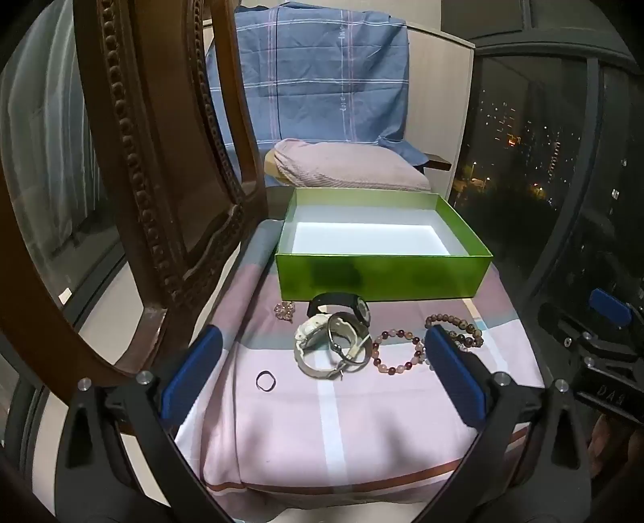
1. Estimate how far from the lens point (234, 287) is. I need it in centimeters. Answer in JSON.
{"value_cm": 27.3}
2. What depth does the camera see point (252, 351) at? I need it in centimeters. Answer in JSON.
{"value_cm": 24.1}
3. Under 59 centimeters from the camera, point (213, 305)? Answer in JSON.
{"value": true}
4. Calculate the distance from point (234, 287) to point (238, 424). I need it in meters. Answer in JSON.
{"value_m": 0.154}
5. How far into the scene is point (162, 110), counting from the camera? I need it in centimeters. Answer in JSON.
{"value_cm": 15.1}
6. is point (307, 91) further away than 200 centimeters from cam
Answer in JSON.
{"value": false}
